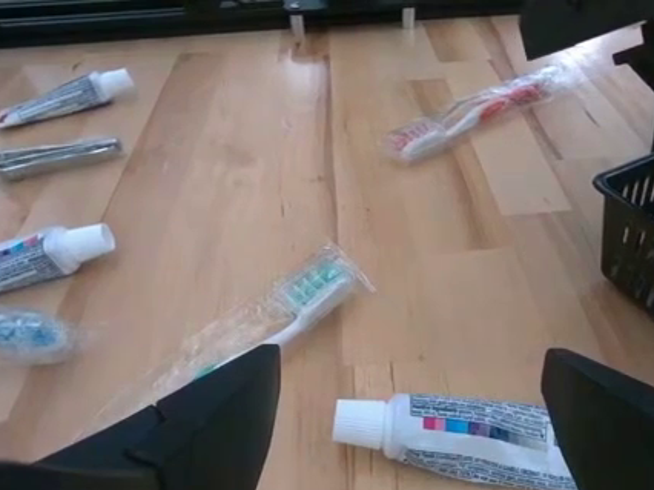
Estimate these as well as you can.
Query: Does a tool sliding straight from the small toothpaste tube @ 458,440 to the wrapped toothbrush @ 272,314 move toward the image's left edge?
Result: yes
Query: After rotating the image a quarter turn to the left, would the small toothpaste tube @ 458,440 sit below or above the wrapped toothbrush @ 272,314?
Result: above
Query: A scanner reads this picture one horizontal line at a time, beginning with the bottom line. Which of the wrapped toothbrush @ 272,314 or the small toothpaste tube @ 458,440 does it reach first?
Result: the small toothpaste tube
